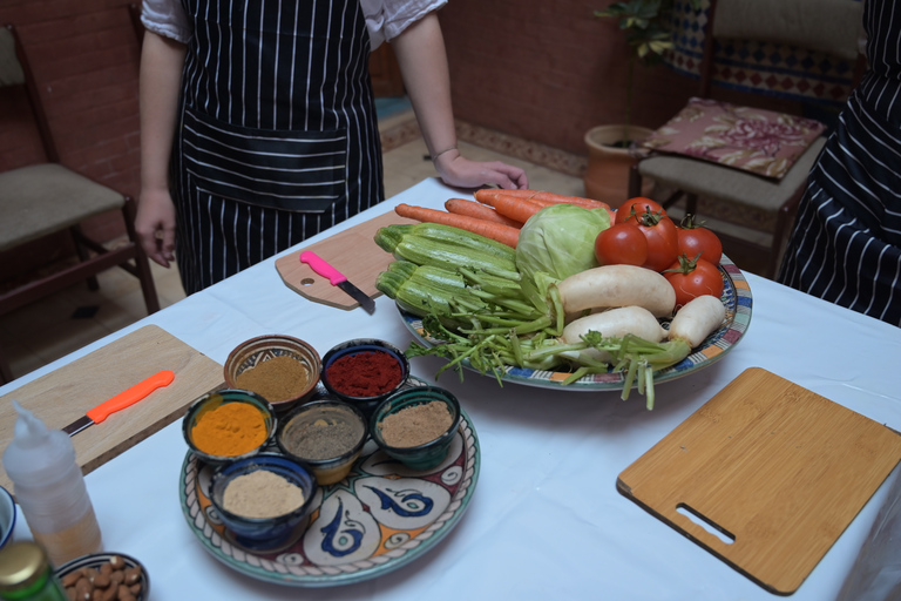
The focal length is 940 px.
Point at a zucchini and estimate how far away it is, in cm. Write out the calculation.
Pixel: (442, 238)
Opposite edges: (376, 233), (515, 250)
Size in pixels = √((515 − 376)² + (250 − 233)²) = 140 px
True size ≈ 18.1 cm
Distance = focal length × true size ÷ size in pixels = 940 × 18.1 ÷ 140 = 121.5 cm
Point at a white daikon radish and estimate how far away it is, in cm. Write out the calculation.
Pixel: (617, 290)
Opposite edges: (557, 288), (675, 291)
Size in pixels = √((675 − 557)² + (291 − 288)²) = 118 px
True size ≈ 13.2 cm
Distance = focal length × true size ÷ size in pixels = 940 × 13.2 ÷ 118 = 105.2 cm
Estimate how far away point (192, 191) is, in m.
1.581
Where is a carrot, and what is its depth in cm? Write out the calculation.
Pixel: (539, 197)
Opposite edges: (475, 191), (609, 206)
Size in pixels = √((609 − 475)² + (206 − 191)²) = 135 px
True size ≈ 19.1 cm
Distance = focal length × true size ÷ size in pixels = 940 × 19.1 ÷ 135 = 133.0 cm
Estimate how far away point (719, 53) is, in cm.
256.5
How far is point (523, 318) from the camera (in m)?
1.079
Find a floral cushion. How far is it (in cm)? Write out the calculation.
Pixel: (736, 136)
Opposite edges: (651, 134), (815, 139)
Size in pixels = √((815 − 651)² + (139 − 134)²) = 164 px
True size ≈ 40.0 cm
Distance = focal length × true size ÷ size in pixels = 940 × 40.0 ÷ 164 = 229.3 cm
